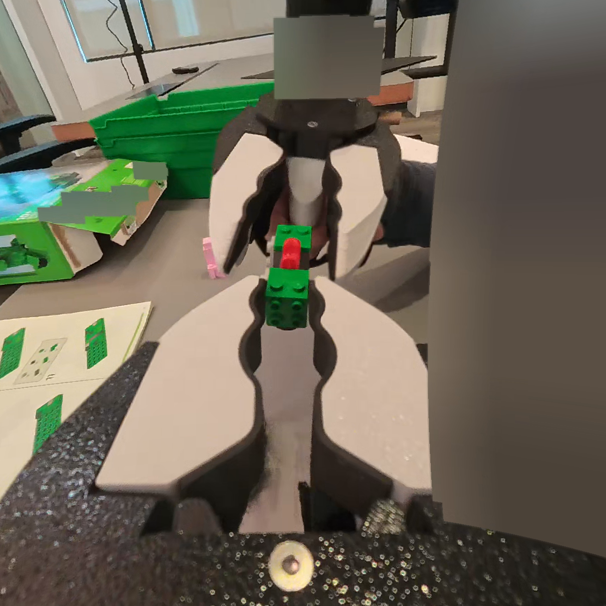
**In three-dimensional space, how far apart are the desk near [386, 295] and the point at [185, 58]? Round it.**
419 cm

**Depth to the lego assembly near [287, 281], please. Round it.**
14 cm

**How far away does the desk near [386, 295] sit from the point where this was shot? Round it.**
36 cm

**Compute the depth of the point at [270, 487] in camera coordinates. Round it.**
22 cm

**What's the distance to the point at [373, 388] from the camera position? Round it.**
8 cm

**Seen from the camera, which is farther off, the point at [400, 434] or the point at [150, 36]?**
the point at [150, 36]

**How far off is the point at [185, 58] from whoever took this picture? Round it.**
359 cm

